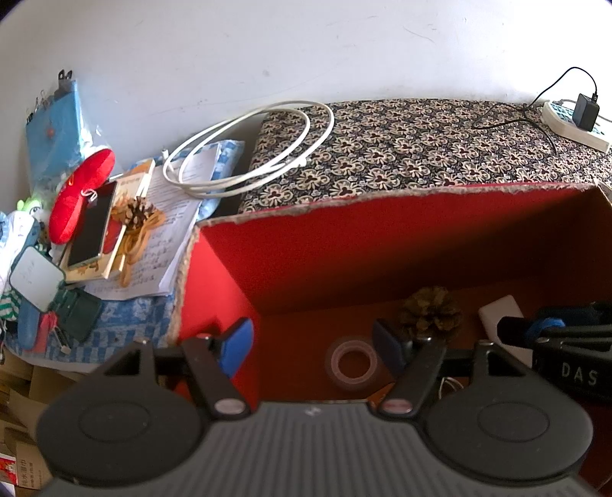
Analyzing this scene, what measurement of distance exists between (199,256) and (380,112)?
42.2 centimetres

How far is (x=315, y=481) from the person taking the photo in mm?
38

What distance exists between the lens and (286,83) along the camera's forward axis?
45.6 centimetres

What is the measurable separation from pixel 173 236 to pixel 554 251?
0.43 meters

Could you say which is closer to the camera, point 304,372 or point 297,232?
point 297,232

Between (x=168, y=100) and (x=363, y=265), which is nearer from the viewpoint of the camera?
(x=363, y=265)

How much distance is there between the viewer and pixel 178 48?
1.224 feet

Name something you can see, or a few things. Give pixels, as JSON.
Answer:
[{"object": "coiled white cable", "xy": [249, 149]}]

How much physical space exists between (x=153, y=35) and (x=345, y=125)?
1.328ft

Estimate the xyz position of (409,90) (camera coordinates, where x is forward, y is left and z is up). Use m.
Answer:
(0.460, -0.180, 0.315)

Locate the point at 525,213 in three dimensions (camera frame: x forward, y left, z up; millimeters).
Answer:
(158, -146, 29)

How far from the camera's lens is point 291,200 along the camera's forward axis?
13.38 inches

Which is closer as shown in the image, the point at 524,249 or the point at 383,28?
the point at 524,249

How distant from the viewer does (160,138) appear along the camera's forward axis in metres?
0.52

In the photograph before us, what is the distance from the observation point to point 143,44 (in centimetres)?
34.8

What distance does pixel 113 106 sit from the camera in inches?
17.10

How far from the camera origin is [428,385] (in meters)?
0.07

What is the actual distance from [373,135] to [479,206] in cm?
28.8
